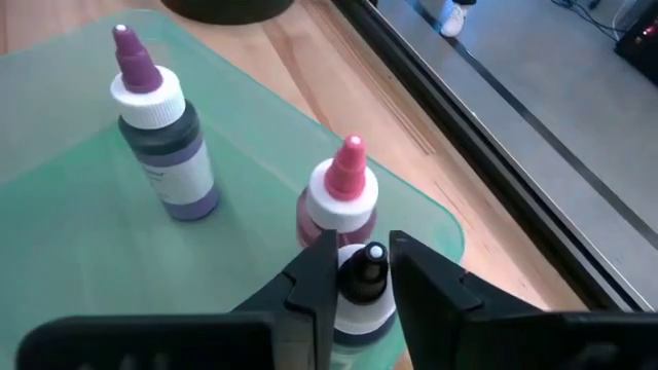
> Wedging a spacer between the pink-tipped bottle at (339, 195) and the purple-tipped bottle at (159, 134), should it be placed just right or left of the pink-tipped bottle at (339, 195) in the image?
Left
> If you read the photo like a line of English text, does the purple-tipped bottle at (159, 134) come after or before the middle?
Before
